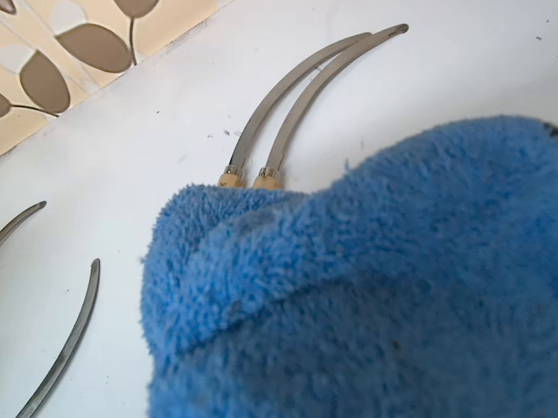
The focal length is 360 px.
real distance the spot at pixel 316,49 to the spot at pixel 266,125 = 0.089 meters
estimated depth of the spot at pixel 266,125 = 0.328 meters
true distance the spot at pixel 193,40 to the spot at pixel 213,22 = 0.035 meters
